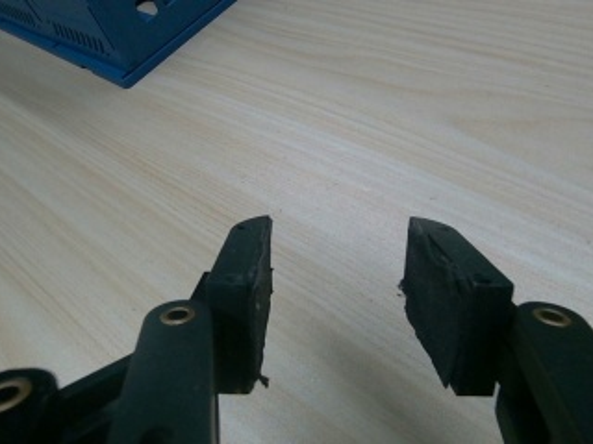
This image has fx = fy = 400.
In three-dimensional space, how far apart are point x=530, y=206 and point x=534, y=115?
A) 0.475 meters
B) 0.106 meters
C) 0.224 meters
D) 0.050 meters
D) 0.050 meters
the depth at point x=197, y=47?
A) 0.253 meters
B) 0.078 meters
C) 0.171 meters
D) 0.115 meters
A) 0.253 meters
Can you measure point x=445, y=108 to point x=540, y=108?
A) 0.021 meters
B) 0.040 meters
B) 0.040 meters
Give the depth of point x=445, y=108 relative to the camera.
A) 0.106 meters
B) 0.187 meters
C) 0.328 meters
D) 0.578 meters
B) 0.187 meters
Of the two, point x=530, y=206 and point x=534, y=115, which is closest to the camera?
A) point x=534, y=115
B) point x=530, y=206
B) point x=530, y=206
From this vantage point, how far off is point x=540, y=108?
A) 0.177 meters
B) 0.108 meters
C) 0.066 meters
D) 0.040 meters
A) 0.177 meters
